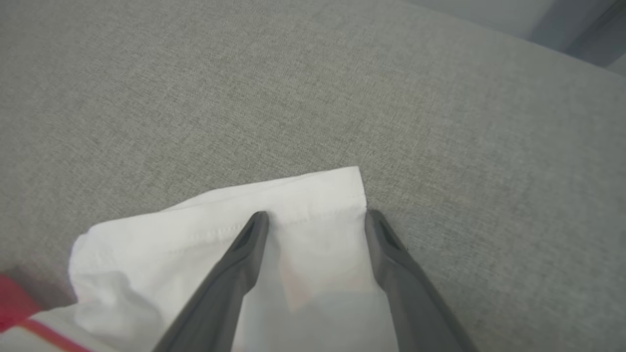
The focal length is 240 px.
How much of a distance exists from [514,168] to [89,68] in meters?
0.23

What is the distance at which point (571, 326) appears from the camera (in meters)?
0.07

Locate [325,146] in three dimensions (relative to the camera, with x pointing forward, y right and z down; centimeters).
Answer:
(10.4, 0.5, -2.1)

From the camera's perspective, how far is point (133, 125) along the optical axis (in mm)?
127

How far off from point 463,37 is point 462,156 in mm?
62

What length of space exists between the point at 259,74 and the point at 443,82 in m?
0.09

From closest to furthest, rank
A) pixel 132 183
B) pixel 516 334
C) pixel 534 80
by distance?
1. pixel 516 334
2. pixel 534 80
3. pixel 132 183

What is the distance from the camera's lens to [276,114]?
11.2cm

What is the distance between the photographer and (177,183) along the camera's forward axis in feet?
0.37

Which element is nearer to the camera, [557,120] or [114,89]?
[557,120]

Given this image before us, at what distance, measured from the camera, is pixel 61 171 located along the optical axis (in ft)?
0.42

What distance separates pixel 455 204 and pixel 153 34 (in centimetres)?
18.6

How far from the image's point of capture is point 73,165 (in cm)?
12.9

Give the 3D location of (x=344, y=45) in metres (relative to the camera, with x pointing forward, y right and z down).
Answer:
(0.116, 0.015, -0.072)

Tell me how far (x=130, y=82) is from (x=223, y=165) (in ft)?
0.27

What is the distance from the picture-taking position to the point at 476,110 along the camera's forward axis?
0.321ft

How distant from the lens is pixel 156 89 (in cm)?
12.9

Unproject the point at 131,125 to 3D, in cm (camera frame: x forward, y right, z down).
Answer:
(12.7, -9.7, -3.7)

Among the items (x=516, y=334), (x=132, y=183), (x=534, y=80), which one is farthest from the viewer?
(x=132, y=183)

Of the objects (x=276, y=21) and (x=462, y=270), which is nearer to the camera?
(x=462, y=270)

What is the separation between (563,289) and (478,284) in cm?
2.8

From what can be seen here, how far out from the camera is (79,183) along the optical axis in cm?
12.5

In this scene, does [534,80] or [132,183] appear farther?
[132,183]
